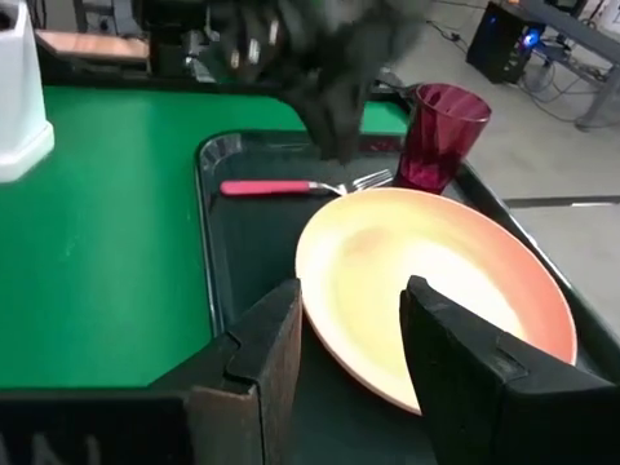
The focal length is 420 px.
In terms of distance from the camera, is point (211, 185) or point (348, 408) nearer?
point (348, 408)

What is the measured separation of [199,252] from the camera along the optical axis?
0.393m

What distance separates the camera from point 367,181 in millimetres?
524

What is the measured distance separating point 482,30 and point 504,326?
399.5 centimetres

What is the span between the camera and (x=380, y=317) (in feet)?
1.203

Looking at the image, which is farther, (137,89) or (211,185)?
(137,89)

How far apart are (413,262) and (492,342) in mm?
360

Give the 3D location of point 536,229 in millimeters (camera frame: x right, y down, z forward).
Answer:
(1194, -17, 2164)

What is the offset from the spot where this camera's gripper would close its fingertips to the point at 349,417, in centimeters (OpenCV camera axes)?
(1.5, 11.6, 19.4)

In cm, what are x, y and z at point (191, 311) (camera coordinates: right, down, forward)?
(-9.6, 6.5, 34.6)

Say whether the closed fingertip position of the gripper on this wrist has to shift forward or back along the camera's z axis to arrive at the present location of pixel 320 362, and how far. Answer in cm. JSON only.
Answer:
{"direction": "forward", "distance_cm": 22.3}

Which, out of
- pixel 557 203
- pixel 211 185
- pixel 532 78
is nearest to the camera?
pixel 211 185

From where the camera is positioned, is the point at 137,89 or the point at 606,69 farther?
the point at 606,69

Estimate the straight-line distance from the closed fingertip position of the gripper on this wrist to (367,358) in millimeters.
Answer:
240

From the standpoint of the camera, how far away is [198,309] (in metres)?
0.348

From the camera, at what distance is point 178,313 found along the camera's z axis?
34.3 centimetres

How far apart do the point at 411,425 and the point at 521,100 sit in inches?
149.01

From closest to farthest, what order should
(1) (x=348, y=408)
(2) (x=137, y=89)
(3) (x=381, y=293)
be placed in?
(1) (x=348, y=408), (3) (x=381, y=293), (2) (x=137, y=89)

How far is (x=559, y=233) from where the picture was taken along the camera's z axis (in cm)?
216.8

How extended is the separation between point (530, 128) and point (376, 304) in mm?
3240

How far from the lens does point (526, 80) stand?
143.73 inches

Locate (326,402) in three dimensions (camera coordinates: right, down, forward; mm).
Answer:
(12, 125, 309)

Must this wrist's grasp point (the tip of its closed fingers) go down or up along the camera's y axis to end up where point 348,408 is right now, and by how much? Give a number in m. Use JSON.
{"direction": "down", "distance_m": 0.111}

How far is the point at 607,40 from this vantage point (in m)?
3.014

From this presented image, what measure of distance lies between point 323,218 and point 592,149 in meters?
3.371

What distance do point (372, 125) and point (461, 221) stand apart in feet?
0.824

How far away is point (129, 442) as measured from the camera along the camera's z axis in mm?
35
